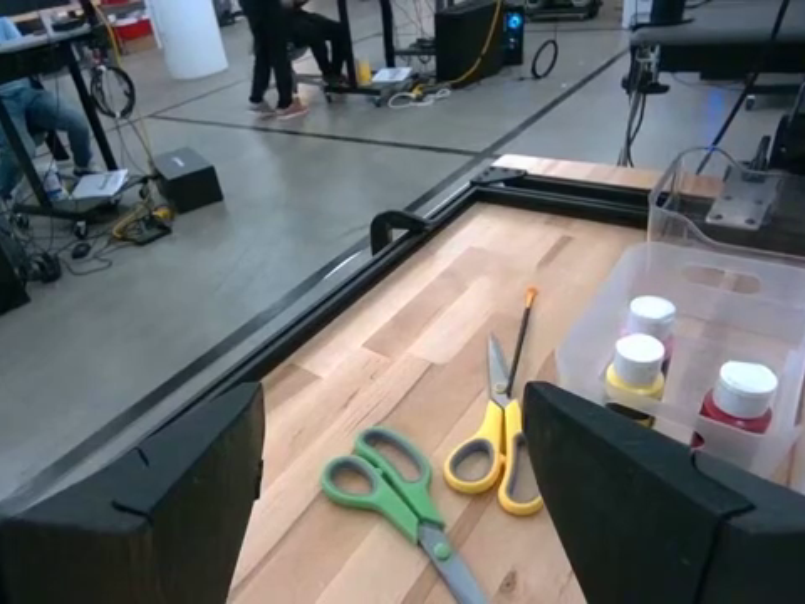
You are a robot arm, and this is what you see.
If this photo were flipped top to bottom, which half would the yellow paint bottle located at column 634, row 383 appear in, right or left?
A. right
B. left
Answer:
A. right
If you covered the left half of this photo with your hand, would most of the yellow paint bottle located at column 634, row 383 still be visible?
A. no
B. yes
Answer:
B. yes
